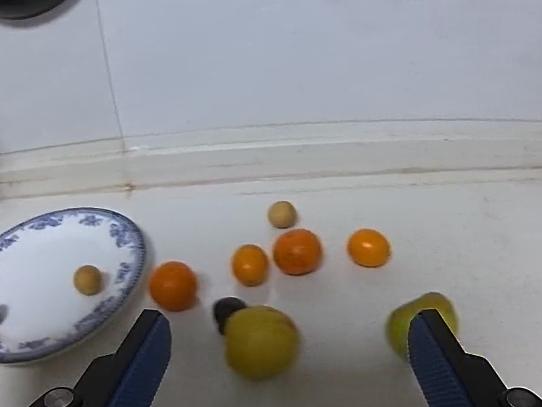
Operator: width check, the yellow round fruit @ x=262, y=339 vs 2.9 cm: is it wider
(A) No
(B) Yes
Robot: (B) Yes
Operator: Need depth of the small brownish-yellow fruit @ x=86, y=278 from the camera.
(A) 73.2 cm
(B) 32.0 cm
(C) 21.2 cm
(D) 48.4 cm
Robot: (B) 32.0 cm
Operator: what depth is the yellow round fruit @ x=262, y=339 at
(A) 49.3 cm
(B) 24.4 cm
Robot: (B) 24.4 cm
